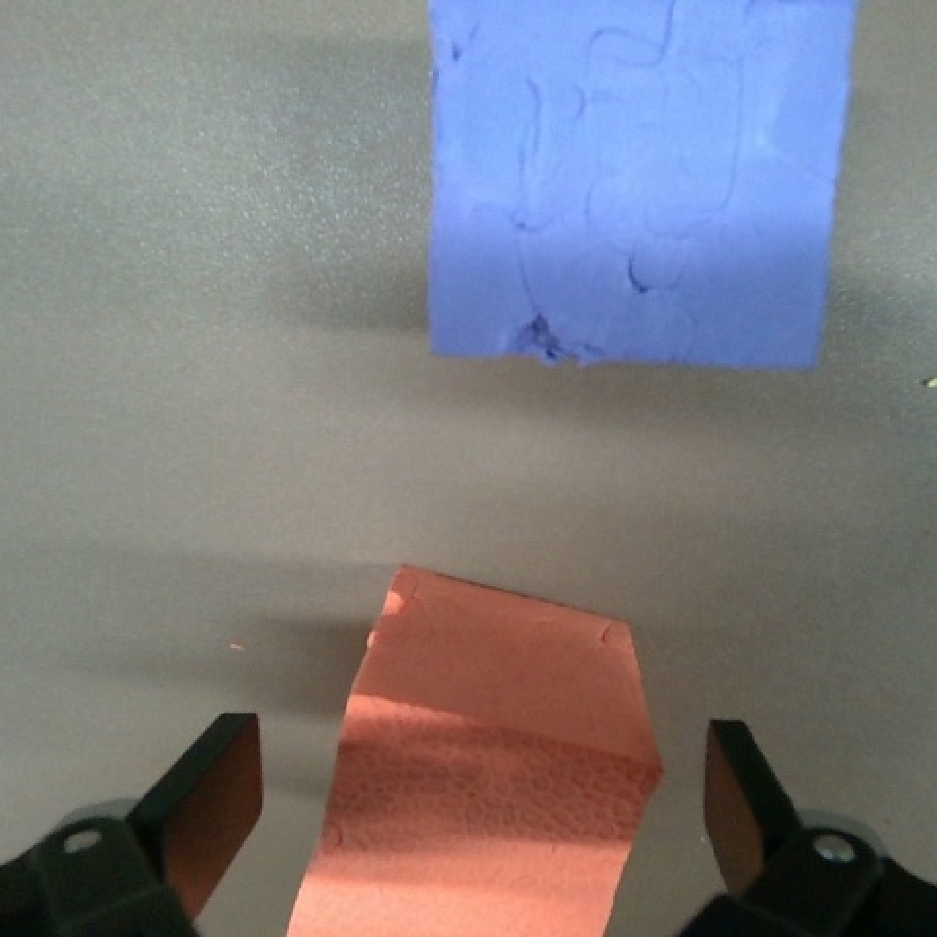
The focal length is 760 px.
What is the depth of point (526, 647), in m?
0.17
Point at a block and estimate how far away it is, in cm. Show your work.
Pixel: (639, 151)
Opposite edges: (436, 184), (834, 184)
Span in the image = 834 - 436 = 398 px
Real span ≈ 5.9 cm
Distance from the camera = focal length × real span / span in the image = 760 × 5.9 / 398 = 11.3 cm
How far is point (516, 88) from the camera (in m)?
0.11
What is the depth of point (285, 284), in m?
0.17
